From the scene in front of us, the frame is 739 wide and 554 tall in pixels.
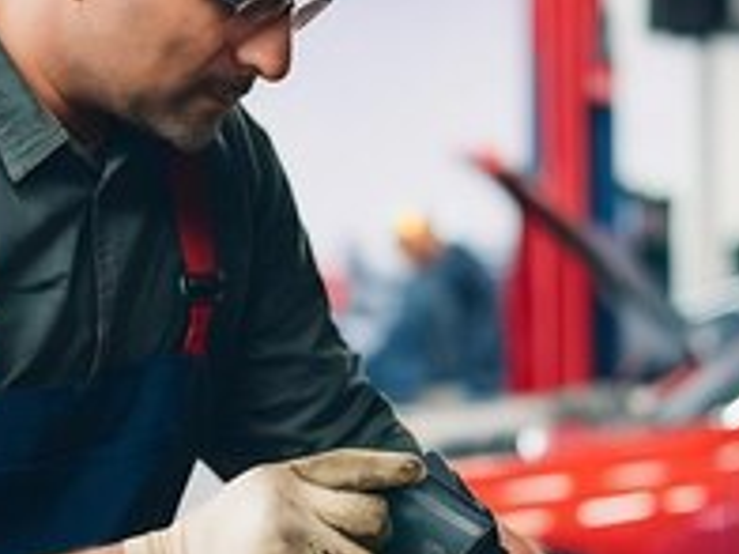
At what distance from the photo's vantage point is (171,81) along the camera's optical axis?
5.23 feet

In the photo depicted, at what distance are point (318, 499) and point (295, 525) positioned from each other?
3 centimetres

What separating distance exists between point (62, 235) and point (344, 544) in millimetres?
374

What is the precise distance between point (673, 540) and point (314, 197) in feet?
45.1

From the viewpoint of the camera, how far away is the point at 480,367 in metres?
12.7

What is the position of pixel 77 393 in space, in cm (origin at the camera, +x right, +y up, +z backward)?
(-24, -9, -158)

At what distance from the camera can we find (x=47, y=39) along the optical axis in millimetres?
1615

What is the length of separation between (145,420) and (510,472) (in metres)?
2.57

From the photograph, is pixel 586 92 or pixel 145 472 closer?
pixel 145 472

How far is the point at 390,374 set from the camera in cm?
1208

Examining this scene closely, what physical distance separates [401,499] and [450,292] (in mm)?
10786

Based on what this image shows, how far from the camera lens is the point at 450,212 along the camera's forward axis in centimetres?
1758

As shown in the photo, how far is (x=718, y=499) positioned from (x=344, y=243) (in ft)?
40.3

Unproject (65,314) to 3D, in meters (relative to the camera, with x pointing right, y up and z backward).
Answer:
(-0.25, -0.03, -1.58)

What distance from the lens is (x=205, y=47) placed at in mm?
1578

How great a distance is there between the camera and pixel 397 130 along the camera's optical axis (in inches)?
692

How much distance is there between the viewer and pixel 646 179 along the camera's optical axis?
10.8 m

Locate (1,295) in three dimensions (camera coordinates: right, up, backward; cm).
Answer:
(-30, -2, -157)

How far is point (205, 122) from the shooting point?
5.33 ft
